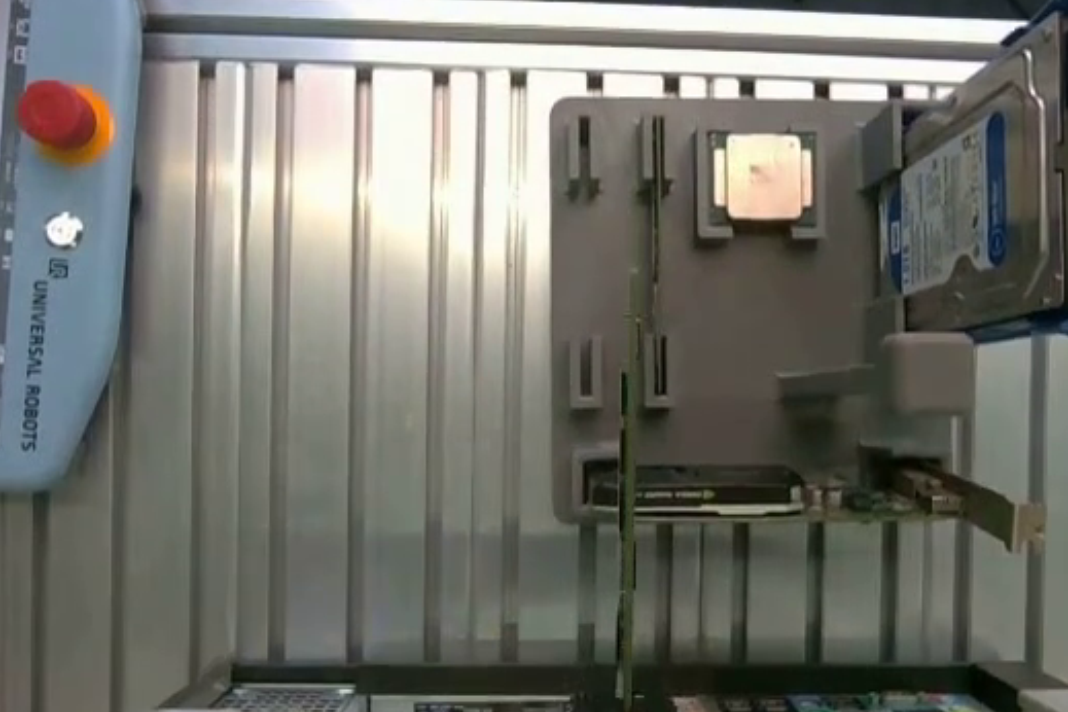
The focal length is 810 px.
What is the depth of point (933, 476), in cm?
37.2
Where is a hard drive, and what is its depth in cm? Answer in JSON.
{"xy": [1001, 208], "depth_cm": 30.3}
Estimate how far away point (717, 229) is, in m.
0.403
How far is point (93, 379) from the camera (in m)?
0.379
